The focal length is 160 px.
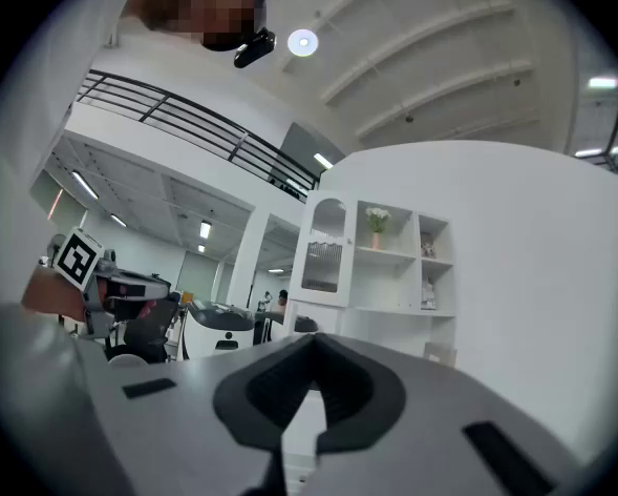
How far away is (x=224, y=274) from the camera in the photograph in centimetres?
609.9

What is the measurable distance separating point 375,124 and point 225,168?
419.9cm

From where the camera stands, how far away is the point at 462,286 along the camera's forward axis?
730 mm

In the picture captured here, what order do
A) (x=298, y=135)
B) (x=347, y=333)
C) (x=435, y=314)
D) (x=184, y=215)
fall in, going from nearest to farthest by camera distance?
(x=435, y=314) → (x=347, y=333) → (x=184, y=215) → (x=298, y=135)

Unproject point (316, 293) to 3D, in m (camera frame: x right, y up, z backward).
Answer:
(0.035, -0.224, -0.756)

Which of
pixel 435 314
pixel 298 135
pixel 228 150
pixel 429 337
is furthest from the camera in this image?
pixel 298 135

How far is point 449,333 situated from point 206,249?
622.3cm

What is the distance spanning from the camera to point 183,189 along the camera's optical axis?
2.26 meters

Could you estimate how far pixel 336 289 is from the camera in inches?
29.59

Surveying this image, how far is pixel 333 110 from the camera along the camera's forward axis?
3.70m

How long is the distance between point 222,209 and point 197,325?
7.815 ft

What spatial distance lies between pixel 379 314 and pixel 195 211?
3.59 m

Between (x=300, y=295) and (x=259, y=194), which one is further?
(x=259, y=194)

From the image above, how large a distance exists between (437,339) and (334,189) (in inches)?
94.68

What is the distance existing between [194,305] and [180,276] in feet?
19.96

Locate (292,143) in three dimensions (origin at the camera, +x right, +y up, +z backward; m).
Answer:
(-0.444, 2.650, -3.635)

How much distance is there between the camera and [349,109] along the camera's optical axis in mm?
3570

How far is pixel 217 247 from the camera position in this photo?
4.63 m

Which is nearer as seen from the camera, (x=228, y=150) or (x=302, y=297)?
(x=302, y=297)

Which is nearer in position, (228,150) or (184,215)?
(228,150)

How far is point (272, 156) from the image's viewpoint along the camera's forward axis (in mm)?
2578

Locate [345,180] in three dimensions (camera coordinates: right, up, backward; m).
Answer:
(0.572, 1.075, -2.368)

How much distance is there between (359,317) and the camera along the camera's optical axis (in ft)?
4.69
